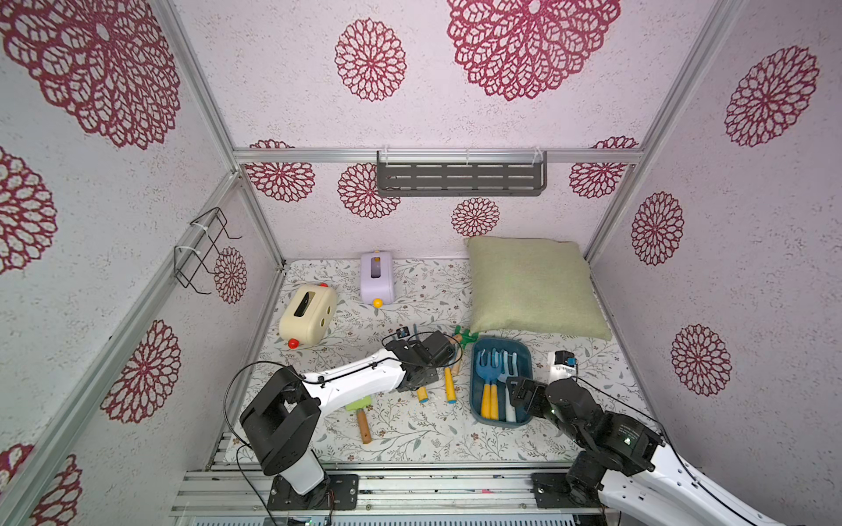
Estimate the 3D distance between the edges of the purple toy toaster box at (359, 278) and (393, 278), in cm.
11.0
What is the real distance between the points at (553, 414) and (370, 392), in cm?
35.8
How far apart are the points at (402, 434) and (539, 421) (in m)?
0.36
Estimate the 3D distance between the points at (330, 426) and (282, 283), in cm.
58.3
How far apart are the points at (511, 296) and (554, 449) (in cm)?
41.7
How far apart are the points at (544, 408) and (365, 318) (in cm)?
61.4
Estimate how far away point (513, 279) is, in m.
1.01
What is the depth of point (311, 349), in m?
1.00
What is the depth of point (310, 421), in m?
0.44
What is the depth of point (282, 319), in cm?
96.4
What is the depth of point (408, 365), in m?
0.58
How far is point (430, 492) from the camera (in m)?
0.77
